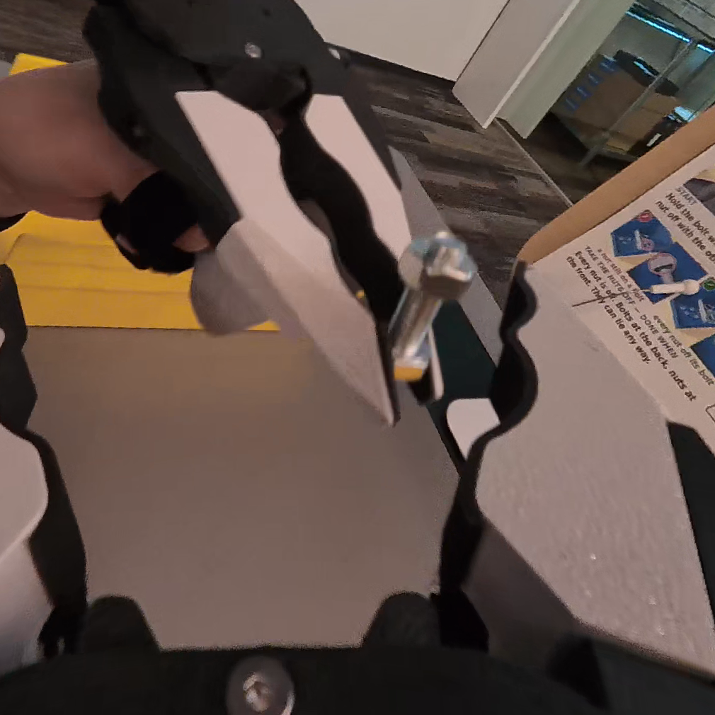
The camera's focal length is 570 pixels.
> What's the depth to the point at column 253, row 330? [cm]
Its depth is about 48.7 cm.
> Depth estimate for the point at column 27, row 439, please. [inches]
That's 3.1 in.
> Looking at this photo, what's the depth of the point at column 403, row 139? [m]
Roughly 2.755 m from the viewpoint.
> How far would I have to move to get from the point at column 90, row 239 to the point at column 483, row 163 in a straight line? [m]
That's roughly 2.974 m.
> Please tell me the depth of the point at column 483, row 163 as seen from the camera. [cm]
Maybe 302.5 cm.
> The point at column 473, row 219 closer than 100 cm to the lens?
no
